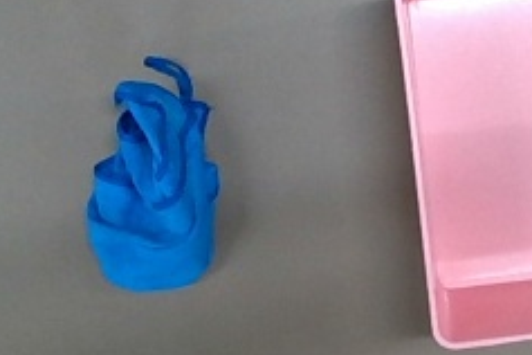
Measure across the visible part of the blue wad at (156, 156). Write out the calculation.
Real span ≈ 16.7 cm
Endpoints: (143, 291), (166, 59)
Apparent span = √((166 - 143)² + (291 - 59)²) = 233 px
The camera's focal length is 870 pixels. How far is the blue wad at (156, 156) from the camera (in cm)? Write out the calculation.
Depth = focal length × real span / apparent span = 870 × 16.7 / 233 = 62.4 cm
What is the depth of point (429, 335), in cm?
65.4
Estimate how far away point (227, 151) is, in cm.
63.2
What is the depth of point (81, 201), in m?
0.637
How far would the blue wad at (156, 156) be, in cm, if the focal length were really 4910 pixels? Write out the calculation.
Depth = focal length × real span / apparent span = 4910 × 16.7 / 233 = 351.9 cm
